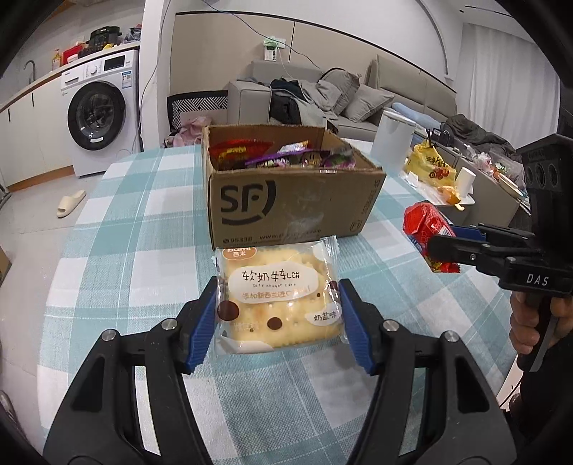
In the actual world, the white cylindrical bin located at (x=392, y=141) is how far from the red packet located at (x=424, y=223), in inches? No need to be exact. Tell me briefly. 38 inches or so.
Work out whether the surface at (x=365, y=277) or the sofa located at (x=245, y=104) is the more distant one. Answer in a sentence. The sofa located at (x=245, y=104) is the farther one.
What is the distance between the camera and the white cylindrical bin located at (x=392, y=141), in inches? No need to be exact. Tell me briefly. Around 36 inches.
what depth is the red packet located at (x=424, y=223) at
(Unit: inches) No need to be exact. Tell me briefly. Roughly 5 inches from the viewpoint.
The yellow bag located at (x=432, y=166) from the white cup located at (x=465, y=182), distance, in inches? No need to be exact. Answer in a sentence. The distance is about 12 inches.
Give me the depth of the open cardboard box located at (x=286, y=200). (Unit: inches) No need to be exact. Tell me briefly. About 11 inches.
